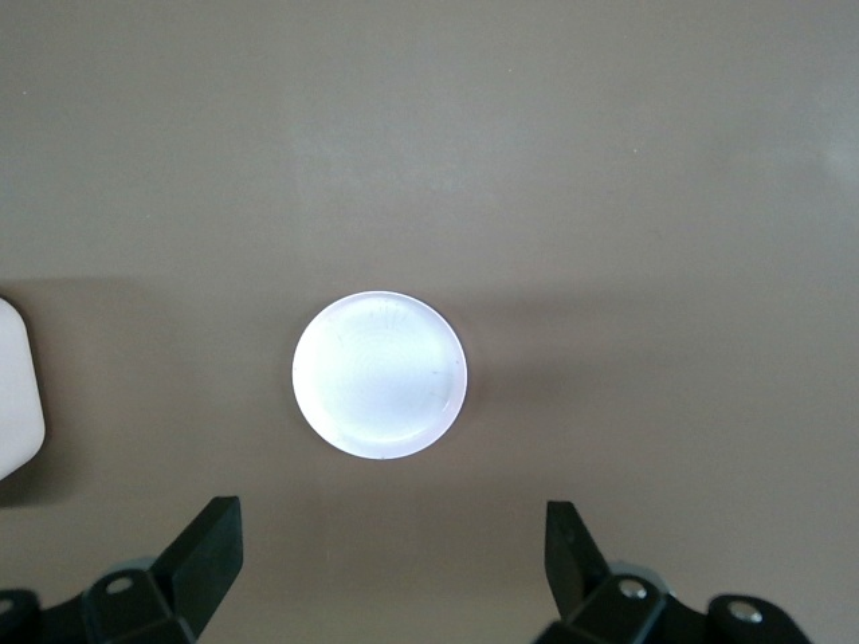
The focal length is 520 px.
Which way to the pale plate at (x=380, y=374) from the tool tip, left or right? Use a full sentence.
In this image, the pale plate at (x=380, y=374) sits on the gripper's left.

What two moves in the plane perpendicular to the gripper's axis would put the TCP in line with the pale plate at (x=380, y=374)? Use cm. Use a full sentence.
It's 4.3 cm to the left and 4.2 cm down in the gripper's frame.

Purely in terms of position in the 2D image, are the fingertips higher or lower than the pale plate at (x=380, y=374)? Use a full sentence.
The fingertips are lower in the 2D image.

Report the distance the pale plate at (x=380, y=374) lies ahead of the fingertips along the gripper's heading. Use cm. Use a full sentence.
The forward distance from the fingertips along the gripper's axis to the pale plate at (x=380, y=374) is 40.3 cm.

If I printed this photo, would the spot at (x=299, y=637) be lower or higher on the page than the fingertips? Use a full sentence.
In the photo, the spot at (x=299, y=637) appears lower than the fingertips.

